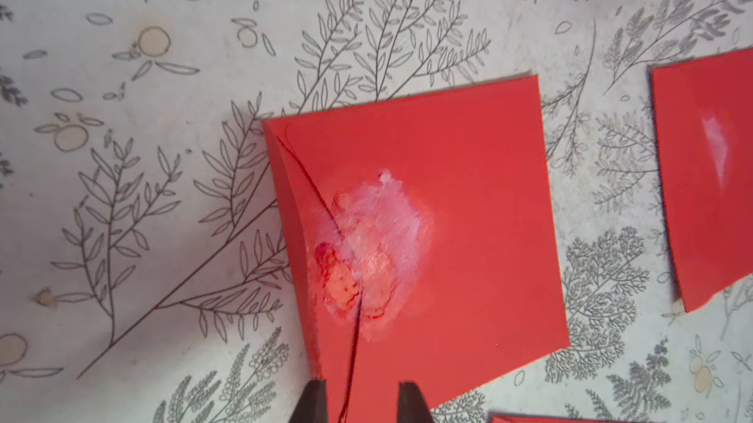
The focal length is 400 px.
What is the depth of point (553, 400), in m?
0.17
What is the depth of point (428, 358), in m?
0.14
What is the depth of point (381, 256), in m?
0.13
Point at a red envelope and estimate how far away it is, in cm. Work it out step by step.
Pixel: (409, 182)
Endpoints: (399, 99), (450, 400)
Apparent span = sqrt((450 - 399)^2 + (400 - 99)^2) = 305 px
Real span: about 10.2 cm
Depth = focal length * real span / apparent span = 400 * 10.2 / 305 = 13.4 cm
